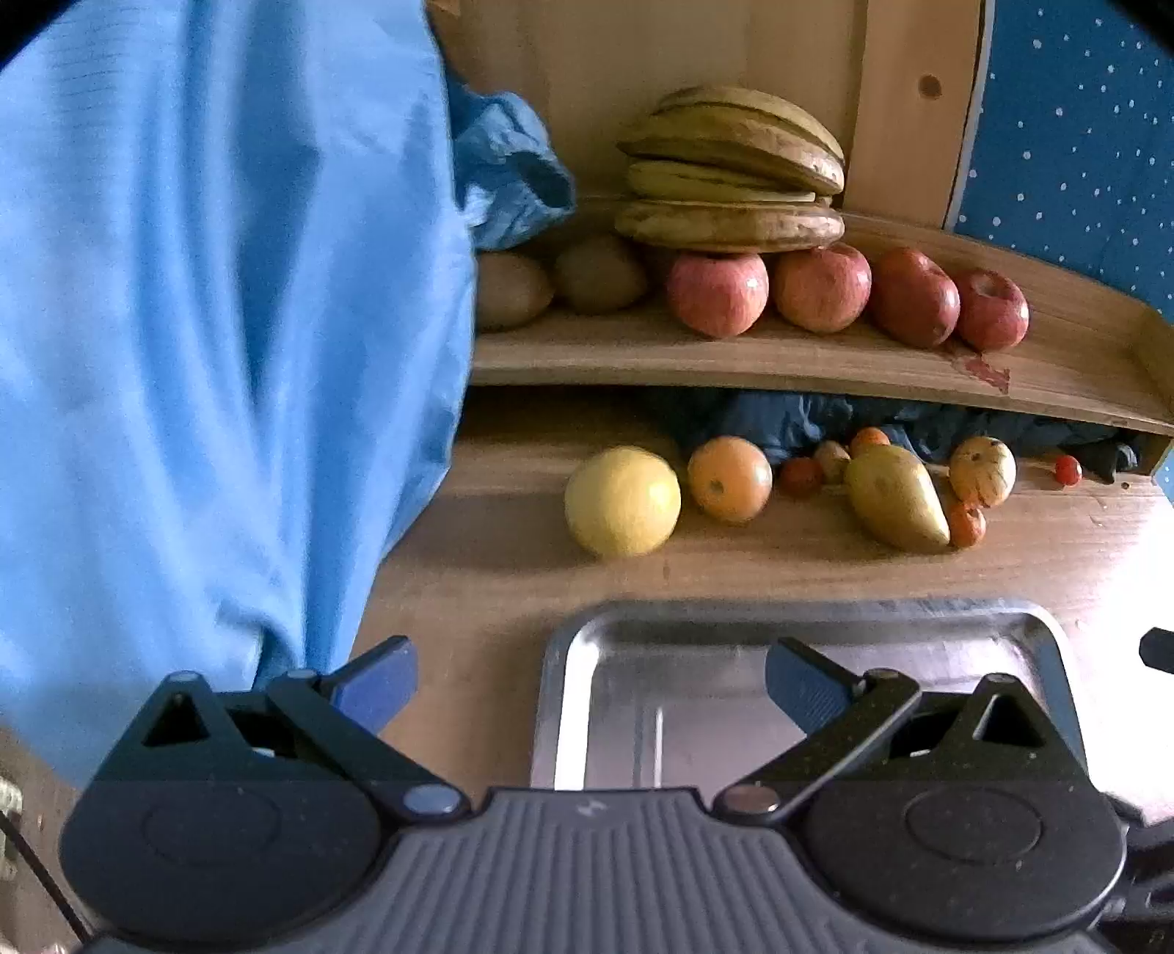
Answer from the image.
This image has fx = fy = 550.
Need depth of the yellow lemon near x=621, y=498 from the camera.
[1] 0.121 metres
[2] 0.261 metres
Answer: 2
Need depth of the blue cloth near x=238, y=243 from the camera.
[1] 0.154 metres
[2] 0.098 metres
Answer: 1
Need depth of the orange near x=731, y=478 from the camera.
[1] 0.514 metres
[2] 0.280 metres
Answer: 2
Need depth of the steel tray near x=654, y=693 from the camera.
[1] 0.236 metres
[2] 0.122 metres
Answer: 1
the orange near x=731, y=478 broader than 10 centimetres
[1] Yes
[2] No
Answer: 2
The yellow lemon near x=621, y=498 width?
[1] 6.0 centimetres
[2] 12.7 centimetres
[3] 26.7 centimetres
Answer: 1
